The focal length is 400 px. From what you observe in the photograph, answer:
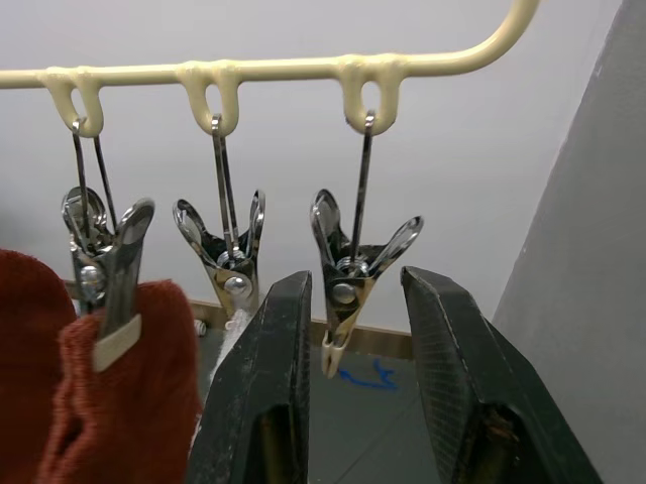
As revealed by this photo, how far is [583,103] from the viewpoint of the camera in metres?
0.69

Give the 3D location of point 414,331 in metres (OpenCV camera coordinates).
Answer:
(0.022, 0.022, 0.096)

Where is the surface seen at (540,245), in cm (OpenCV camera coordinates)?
(45.5, 0.9, 82.8)

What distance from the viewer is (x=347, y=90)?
0.416 feet

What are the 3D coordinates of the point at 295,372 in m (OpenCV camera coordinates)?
(-0.005, 0.022, 0.067)

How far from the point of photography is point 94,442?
0.11 meters

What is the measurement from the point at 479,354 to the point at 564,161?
0.83m

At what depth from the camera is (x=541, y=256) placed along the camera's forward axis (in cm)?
82.5

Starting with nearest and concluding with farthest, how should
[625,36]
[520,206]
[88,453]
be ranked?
[88,453] → [625,36] → [520,206]

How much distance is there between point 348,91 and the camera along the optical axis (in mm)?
127

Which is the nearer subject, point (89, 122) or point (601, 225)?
point (89, 122)

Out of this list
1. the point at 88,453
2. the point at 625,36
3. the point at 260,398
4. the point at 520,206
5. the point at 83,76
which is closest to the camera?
the point at 260,398

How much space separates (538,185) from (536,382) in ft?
2.73

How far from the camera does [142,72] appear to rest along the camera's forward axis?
0.14 m

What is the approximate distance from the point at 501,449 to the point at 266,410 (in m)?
0.04

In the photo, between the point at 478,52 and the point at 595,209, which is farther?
the point at 595,209

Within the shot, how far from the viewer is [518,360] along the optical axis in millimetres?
68

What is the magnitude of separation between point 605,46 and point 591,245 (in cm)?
33.0

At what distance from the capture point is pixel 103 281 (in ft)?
0.41

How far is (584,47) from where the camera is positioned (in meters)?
0.65

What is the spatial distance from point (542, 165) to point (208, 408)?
0.85 m

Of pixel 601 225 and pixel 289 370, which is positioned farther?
pixel 601 225

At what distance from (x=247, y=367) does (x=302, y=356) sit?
10 mm
